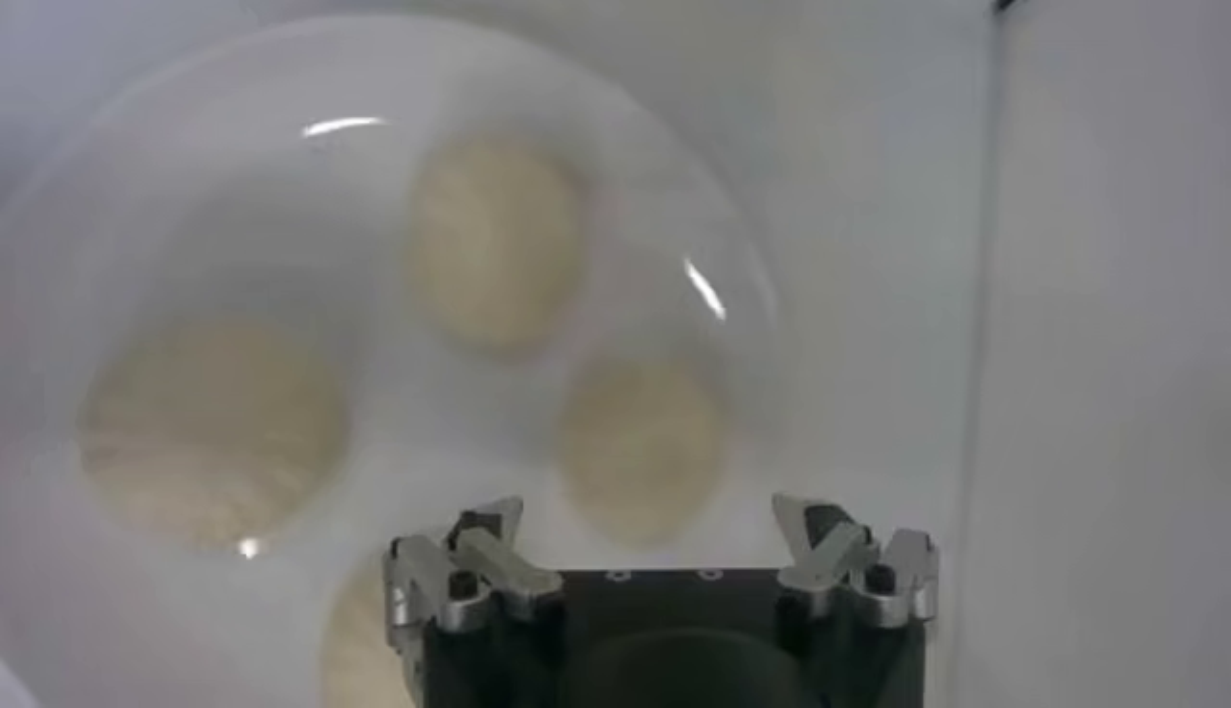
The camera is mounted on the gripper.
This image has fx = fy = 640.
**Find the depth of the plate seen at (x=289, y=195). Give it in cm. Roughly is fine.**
It's roughly 25 cm from the lens.

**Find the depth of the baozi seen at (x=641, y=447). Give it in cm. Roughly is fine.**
It's roughly 30 cm from the lens.

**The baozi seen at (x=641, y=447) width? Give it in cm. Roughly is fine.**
Close to 8 cm.

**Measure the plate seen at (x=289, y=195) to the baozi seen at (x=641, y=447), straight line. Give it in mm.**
I'd say 182 mm.

